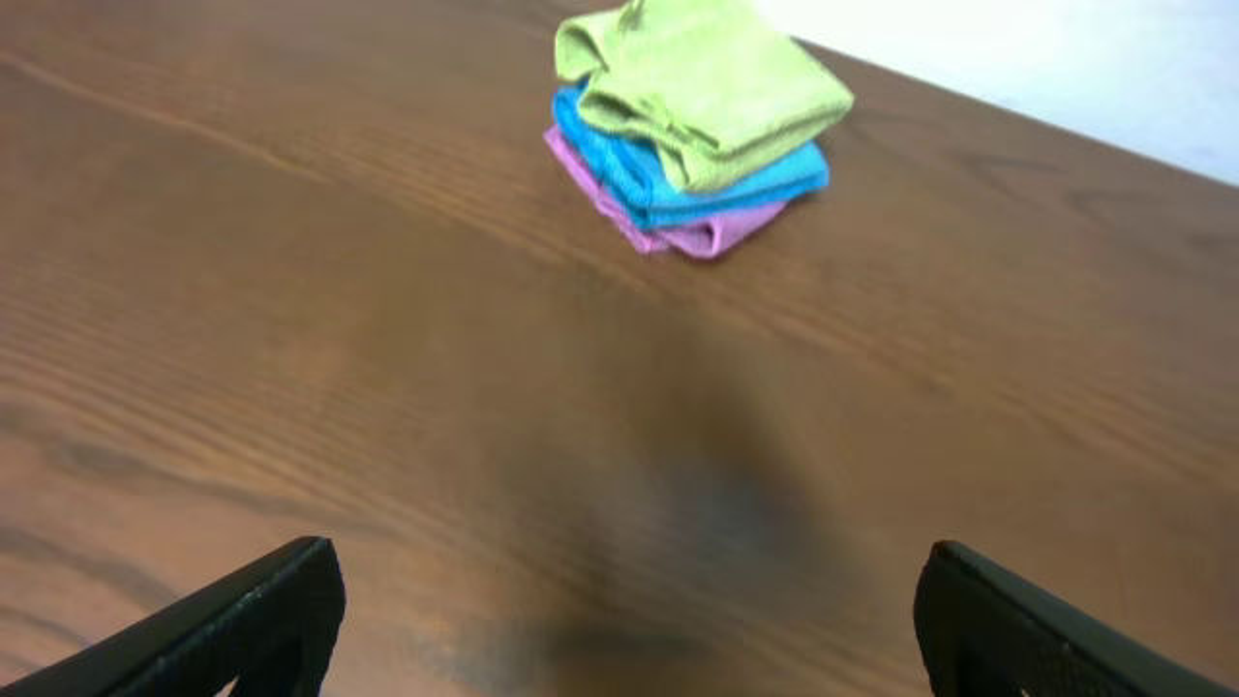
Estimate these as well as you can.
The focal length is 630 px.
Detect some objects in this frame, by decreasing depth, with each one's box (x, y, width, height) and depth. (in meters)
purple cloth: [544, 126, 242, 133]; 0.369 m
blue cloth: [552, 85, 277, 145]; 0.357 m
green cloth: [556, 0, 298, 192]; 0.346 m

